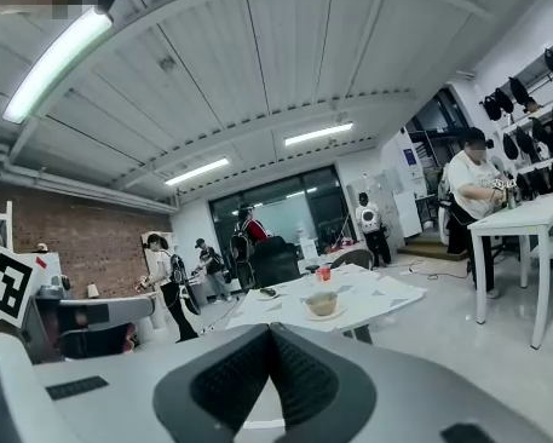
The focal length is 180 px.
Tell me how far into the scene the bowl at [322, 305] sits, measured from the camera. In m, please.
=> 0.55 m
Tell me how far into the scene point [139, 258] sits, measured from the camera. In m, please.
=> 3.09 m
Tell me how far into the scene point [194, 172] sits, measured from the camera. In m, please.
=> 2.89 m
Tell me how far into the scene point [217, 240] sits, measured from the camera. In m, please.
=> 4.46 m
